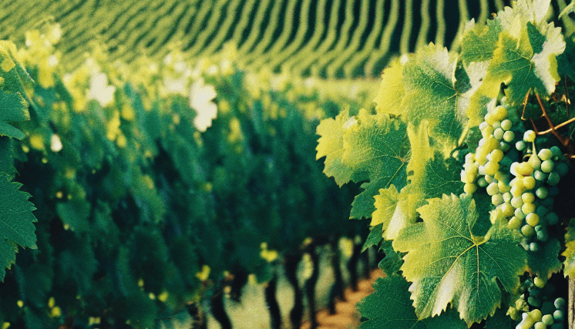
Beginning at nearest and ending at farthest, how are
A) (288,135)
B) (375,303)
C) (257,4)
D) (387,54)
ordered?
1. (375,303)
2. (288,135)
3. (387,54)
4. (257,4)

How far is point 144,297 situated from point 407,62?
189cm

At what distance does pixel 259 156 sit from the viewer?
5518mm

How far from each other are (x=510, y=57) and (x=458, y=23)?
26349 millimetres

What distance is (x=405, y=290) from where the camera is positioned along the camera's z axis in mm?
2182

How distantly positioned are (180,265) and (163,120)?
793 mm

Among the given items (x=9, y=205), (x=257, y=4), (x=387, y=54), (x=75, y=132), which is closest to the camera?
(x=9, y=205)

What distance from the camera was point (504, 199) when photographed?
1999mm

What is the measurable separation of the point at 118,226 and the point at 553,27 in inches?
90.4

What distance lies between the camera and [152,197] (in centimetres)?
360

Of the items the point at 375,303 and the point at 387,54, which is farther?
the point at 387,54

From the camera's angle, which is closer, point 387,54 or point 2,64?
point 2,64

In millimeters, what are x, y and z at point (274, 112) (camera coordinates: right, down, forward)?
(-107, -410, 6141)

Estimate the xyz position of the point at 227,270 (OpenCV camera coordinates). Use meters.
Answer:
(-0.39, 0.68, 5.07)

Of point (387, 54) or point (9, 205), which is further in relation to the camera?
point (387, 54)

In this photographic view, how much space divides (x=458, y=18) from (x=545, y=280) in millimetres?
27280

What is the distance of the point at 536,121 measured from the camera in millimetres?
2117

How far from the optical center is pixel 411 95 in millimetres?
2162

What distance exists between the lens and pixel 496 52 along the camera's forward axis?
6.38 feet

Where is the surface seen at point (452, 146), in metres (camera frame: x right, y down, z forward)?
(0.44, -0.05, 2.17)

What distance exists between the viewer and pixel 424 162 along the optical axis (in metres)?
2.15

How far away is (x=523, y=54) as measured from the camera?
1.95 metres

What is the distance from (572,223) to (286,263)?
178 inches
